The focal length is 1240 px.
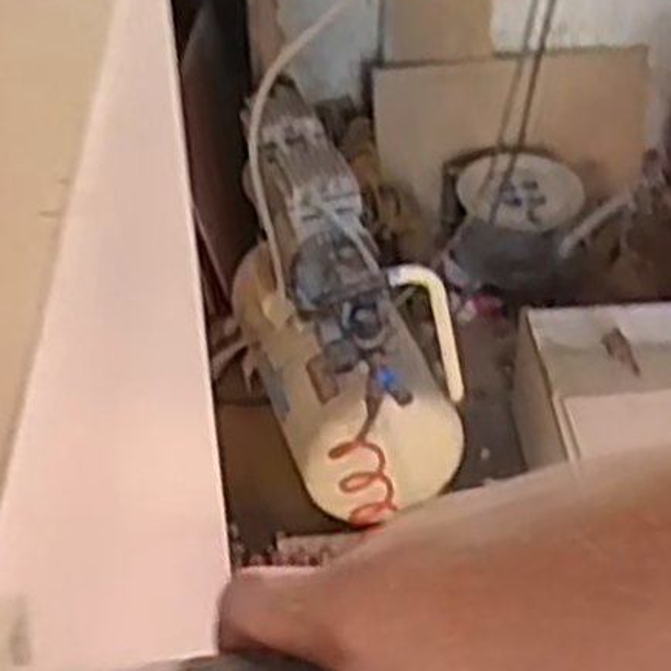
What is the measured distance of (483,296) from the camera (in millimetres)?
2162

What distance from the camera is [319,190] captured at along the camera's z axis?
65.62 inches

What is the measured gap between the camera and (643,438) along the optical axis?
5.788ft

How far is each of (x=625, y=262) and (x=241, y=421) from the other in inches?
34.62

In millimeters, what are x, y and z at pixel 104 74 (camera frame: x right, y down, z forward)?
(-91, -103, 513)

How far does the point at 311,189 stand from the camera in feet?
5.48

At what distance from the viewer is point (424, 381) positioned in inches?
68.01

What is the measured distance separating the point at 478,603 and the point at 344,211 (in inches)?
57.94

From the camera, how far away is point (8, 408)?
1.202ft

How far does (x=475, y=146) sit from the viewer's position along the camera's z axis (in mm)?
2283

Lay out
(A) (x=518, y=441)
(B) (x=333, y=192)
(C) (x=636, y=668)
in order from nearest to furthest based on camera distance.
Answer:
(C) (x=636, y=668) → (B) (x=333, y=192) → (A) (x=518, y=441)

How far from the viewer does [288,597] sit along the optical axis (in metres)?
0.28

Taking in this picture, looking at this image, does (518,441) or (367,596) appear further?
(518,441)

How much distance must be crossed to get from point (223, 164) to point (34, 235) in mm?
1912

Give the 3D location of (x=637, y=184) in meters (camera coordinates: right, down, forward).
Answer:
(0.599, -0.299, 2.429)

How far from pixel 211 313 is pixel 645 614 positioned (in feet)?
6.32

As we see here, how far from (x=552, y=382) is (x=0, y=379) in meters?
1.45

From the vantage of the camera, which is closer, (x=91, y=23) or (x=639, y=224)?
(x=91, y=23)

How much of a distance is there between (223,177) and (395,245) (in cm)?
33.2

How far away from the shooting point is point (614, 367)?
1766mm

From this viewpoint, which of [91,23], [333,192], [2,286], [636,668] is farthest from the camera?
[333,192]

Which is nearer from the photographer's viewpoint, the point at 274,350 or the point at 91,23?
the point at 91,23

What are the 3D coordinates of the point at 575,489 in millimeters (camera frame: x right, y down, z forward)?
(48, 31, 244)
